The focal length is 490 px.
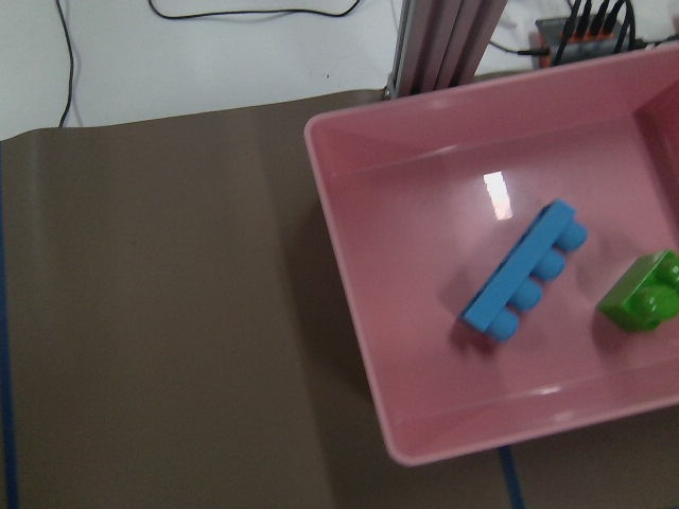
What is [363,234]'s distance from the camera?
0.43 metres

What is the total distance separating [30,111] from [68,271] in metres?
0.27

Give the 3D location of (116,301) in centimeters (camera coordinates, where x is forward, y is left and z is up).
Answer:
(42.1, 19.1, -3.8)

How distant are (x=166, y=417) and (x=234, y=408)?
0.186 ft

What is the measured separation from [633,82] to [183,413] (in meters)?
0.45

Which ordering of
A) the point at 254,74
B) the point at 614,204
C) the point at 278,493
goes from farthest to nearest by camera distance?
1. the point at 254,74
2. the point at 614,204
3. the point at 278,493

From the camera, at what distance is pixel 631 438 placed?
0.39m

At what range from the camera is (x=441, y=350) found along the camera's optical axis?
0.41 metres

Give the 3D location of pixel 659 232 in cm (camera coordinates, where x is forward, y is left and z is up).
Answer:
(42.1, -27.3, 2.1)

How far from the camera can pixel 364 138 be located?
384 mm

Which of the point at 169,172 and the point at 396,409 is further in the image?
the point at 169,172

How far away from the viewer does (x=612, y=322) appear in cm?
40.7

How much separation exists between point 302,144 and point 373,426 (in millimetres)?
251

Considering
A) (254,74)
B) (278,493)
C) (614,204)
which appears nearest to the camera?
(278,493)

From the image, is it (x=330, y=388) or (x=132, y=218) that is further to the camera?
(x=132, y=218)

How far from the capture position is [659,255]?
382 mm

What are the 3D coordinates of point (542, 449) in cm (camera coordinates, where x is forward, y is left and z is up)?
(39.1, -16.1, -15.2)

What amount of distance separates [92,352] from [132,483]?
0.362 feet

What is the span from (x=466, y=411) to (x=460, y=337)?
59 millimetres

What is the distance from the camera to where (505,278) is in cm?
38.9

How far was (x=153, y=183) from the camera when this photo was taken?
44.0 cm

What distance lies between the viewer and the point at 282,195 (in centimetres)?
43.6

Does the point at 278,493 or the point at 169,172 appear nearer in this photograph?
the point at 278,493
